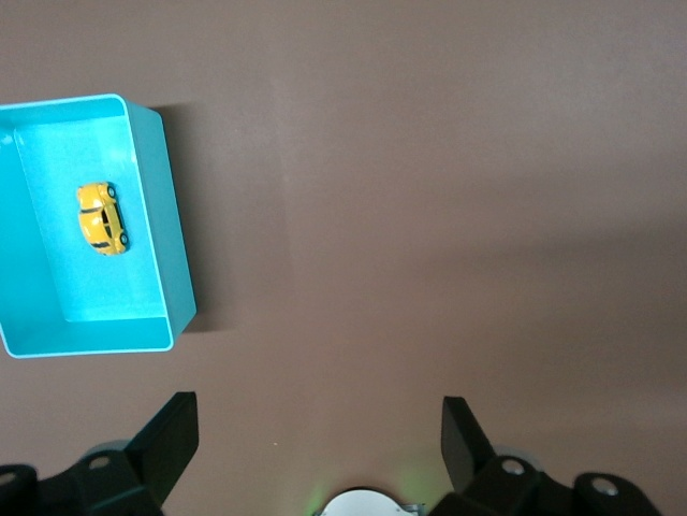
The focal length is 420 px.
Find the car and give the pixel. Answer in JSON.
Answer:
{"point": [102, 219]}
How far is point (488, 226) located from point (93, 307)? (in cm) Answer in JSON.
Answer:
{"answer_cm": 61.7}
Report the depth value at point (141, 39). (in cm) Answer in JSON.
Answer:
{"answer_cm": 54.7}
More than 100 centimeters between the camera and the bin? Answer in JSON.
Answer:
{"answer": false}
